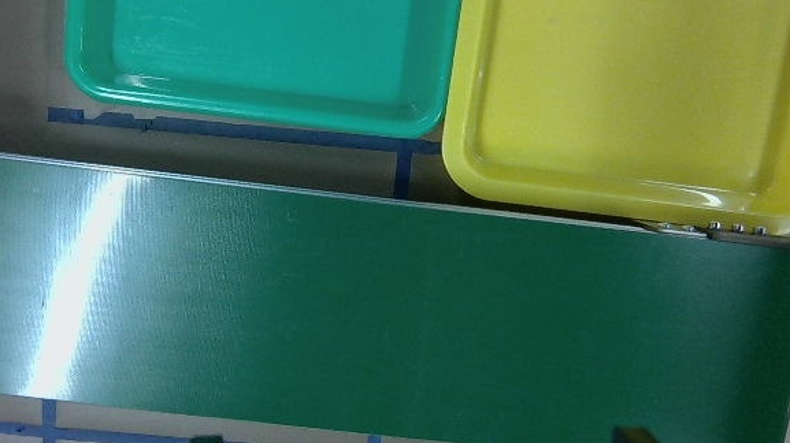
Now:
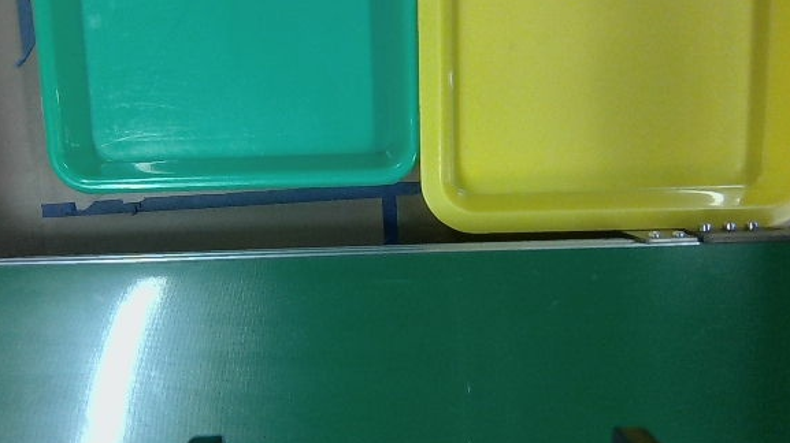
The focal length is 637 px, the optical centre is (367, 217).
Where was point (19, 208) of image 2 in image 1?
[25, 108]
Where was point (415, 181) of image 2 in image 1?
[434, 140]
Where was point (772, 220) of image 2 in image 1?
[778, 229]
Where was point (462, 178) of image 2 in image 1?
[481, 144]
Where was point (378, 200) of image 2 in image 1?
[394, 154]
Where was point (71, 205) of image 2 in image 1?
[80, 112]
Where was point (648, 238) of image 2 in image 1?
[658, 228]
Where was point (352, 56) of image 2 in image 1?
[391, 4]
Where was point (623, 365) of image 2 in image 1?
[615, 348]
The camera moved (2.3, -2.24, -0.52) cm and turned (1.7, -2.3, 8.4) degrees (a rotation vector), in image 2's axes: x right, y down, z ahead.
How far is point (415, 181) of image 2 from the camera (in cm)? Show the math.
Same point in image 1: (434, 140)
Lens distortion: small
With the camera's turn undone = (434, 140) rotated by (-1.7, 2.3, -8.4) degrees = (449, 148)
Disparity in x = 449 - 415 = 34 px
Pixels from centre = 449 - 367 = 82 px
Depth = (focal length × move right - pixels from centre × move ahead) / disparity = (637 × 2.3 - 82 × (-0.52)) / 34 = (1465.1 - (-42.64)) / 34 = 1507.74 / 34 = 44.3 cm
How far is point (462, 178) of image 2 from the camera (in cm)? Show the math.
Same point in image 1: (481, 144)
Lens distortion: small
With the camera's turn undone = (481, 144) rotated by (-1.7, 2.3, -8.4) degrees = (496, 145)
Disparity in x = 496 - 462 = 34 px
Pixels from centre = 496 - 367 = 129 px
Depth = (focal length × move right - pixels from centre × move ahead) / disparity = (637 × 2.3 - 129 × (-0.52)) / 34 = (1465.1 - (-67.08)) / 34 = 1532.18 / 34 = 45.1 cm
